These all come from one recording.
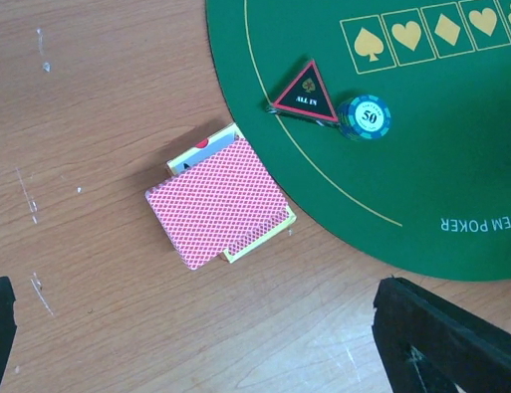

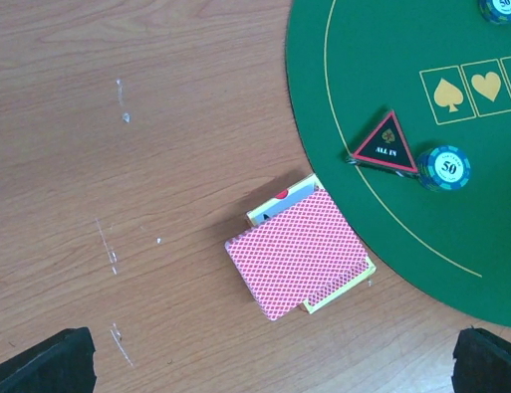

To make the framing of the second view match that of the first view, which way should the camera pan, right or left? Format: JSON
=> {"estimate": "right"}
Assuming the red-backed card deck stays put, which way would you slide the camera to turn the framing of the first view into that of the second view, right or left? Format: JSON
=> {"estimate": "left"}
